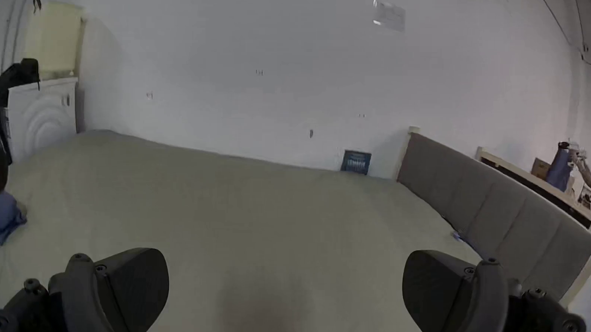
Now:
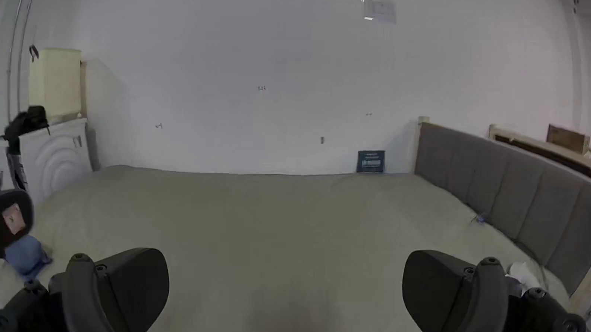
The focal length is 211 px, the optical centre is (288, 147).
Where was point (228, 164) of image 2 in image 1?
[214, 143]
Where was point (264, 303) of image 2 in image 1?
[233, 288]
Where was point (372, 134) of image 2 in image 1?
[361, 137]
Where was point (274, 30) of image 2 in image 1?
[282, 16]
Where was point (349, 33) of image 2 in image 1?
[356, 32]
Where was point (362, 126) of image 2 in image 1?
[353, 125]
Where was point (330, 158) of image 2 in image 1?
[317, 152]
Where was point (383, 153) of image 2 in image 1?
[369, 156]
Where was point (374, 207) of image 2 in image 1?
[353, 207]
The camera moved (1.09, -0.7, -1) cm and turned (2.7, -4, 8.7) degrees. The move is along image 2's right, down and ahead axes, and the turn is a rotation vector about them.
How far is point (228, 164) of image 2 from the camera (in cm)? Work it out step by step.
In image 1: (214, 143)
Lens distortion: small
Corrected for the turn = (214, 143) rotated by (-2.7, 4, -8.7) degrees = (231, 163)
Shift in x = 231 - 228 = 3 px, too small to triangulate
Estimated depth ≈ 117.7 cm
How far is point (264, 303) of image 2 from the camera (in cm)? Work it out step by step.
In image 1: (233, 288)
Lens distortion: too large to triangulate
Estimated depth ≈ 36.9 cm
